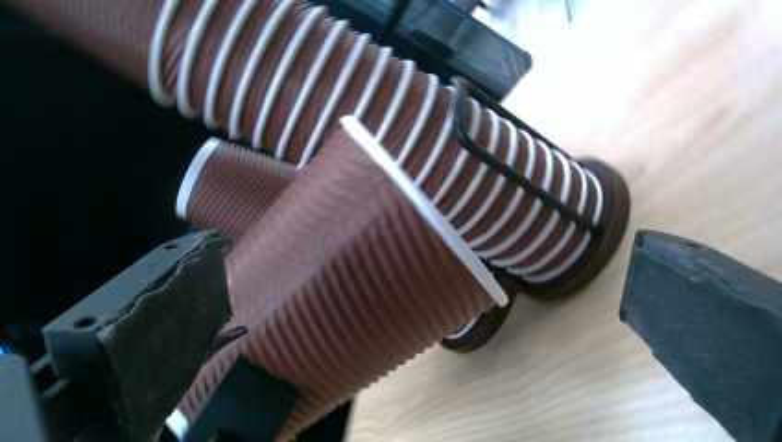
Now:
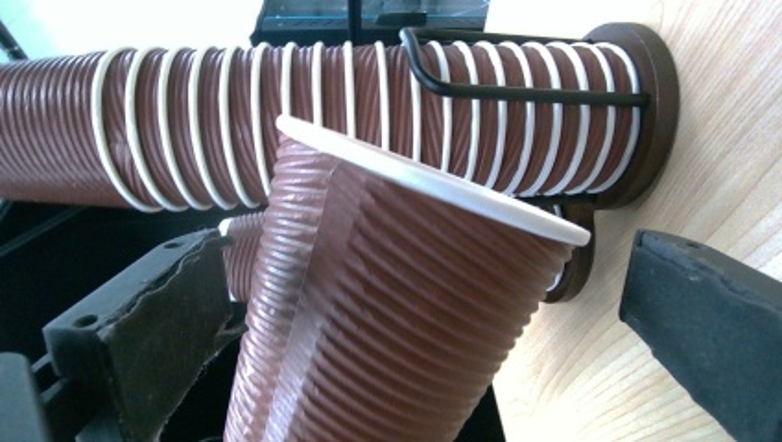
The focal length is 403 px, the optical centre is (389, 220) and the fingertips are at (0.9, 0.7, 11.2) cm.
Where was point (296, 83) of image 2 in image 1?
[356, 74]
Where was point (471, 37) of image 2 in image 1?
[500, 111]
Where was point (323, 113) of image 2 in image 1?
[366, 111]
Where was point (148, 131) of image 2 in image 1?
[210, 40]
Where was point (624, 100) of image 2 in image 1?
[584, 223]
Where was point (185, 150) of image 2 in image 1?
[234, 73]
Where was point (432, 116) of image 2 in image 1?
[446, 159]
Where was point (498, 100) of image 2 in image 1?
[501, 174]
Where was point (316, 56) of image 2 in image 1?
[383, 59]
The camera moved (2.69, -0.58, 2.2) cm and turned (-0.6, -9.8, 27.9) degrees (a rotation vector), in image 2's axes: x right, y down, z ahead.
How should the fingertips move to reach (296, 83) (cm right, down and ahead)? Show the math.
Match in image 1: (356, 74)
Lens distortion: small
With the camera's turn undone = (356, 74) rotated by (0.6, 9.8, -27.9) degrees = (357, 87)
Disparity in x = 357 - 296 = 61 px
Pixels from centre = 357 - 389 = -32 px
Depth = (focal length · move right - pixels from centre · move ahead) / disparity = (403 · 2.69 - (-32) · 2.2) / 61 = (1084.07 - (-70.4)) / 61 = 1154.47 / 61 = 18.9 cm
Right of the camera = (x - centre x) · depth / focal length = (296 - 389) · 18.9 / 403 = -4.4 cm
Down from the camera = (y - centre y) · depth / focal length = (83 - 220) · 18.9 / 403 = -6.4 cm
From the fingertips = (right, down, depth) - fingertips = (-4.4, -6.4, 18.9) - (0.9, 0.7, 11.2) = (-5.3, -7.1, 7.7) cm
If I closed now, would that point be between the fingertips? no
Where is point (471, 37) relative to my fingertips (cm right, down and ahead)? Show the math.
Match in image 1: (500, 111)
Lens distortion: small
With the camera's turn undone = (500, 111) rotated by (0.6, 9.8, -27.9) degrees = (506, 42)
Disparity in x = 506 - 471 = 35 px
Pixels from centre = 506 - 389 = 117 px
Depth = (focal length · move right - pixels from centre · move ahead) / disparity = (403 · 2.69 - 117 · 2.2) / 35 = (1084.07 - 257.4) / 35 = 826.67 / 35 = 23.6 cm
Right of the camera = (x - centre x) · depth / focal length = (471 - 389) · 23.6 / 403 = 4.8 cm
Down from the camera = (y - centre y) · depth / focal length = (37 - 220) · 23.6 / 403 = -10.7 cm
From the fingertips = (right, down, depth) - fingertips = (4.8, -10.7, 23.6) - (0.9, 0.7, 11.2) = (3.9, -11.4, 12.4) cm
If I closed now, would that point be between the fingertips? no
